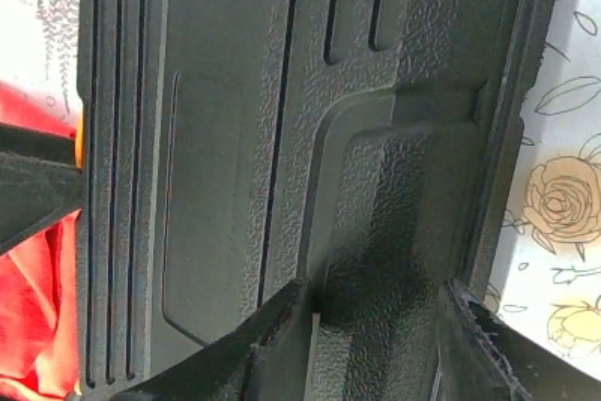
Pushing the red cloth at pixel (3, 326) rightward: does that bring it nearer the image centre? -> Yes
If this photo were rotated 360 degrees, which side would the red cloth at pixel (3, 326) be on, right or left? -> Left
